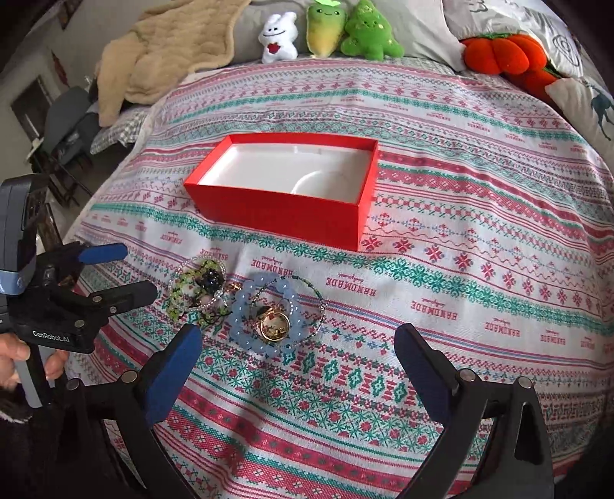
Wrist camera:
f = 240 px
depth of pixel (x=273, y=314) (meters) = 0.189
distance camera to pixel (x=292, y=216) (meters) = 0.195
relative depth pixel (x=195, y=138) wrt pixel (x=238, y=373) (meters) = 0.201
more remote of pixel (x=224, y=337) and pixel (x=375, y=365) = pixel (x=224, y=337)
depth reading for pixel (x=460, y=103) (meters) = 0.261
pixel (x=224, y=337) / pixel (x=273, y=314) distance (meters) = 0.047
